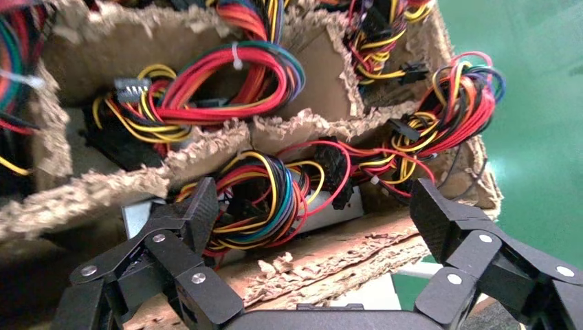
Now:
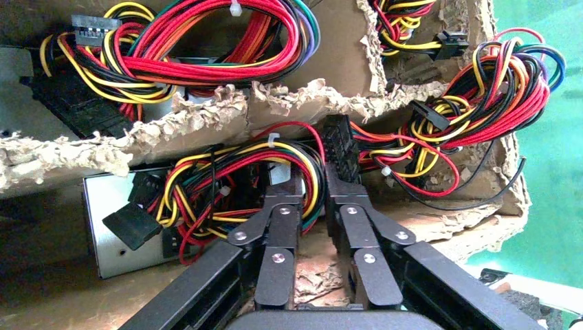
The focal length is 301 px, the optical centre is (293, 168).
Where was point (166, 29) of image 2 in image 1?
[186, 84]
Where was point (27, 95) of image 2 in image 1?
[82, 144]
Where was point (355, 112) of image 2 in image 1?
[338, 133]
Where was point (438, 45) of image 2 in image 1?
[403, 73]
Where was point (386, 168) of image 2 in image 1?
[374, 177]
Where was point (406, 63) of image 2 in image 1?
[386, 87]
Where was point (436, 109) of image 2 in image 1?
[410, 124]
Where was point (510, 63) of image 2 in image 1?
[460, 83]
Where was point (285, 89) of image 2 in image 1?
[280, 119]
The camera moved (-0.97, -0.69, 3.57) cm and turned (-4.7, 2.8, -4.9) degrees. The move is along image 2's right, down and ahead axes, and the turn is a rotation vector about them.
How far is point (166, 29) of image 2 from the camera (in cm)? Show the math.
Same point in image 1: (186, 84)
Lens distortion: small
With the camera's turn undone = (186, 84) rotated by (4.7, -2.8, 4.9) degrees = (175, 45)
Parallax in y = 45 - 29 = 16 px
Pixels from centre = 45 - 168 = -123 px
Depth = (focal length * move down - pixels from centre * move ahead) / parallax = (301 * (-0.69) - (-123) * 3.57) / 16 = (-207.69 - (-439.11)) / 16 = 231.42 / 16 = 14.5 cm
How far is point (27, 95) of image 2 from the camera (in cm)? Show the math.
Same point in image 1: (82, 144)
Lens distortion: small
With the camera's turn undone = (82, 144) rotated by (4.7, -2.8, 4.9) degrees = (60, 98)
Parallax in x = 60 - 27 = 33 px
Pixels from centre = 60 - 293 = -233 px
Depth = (focal length * move right - pixels from centre * move ahead) / parallax = (301 * (-0.97) - (-233) * 3.57) / 33 = (-291.97 - (-831.81)) / 33 = 539.84 / 33 = 16.4 cm
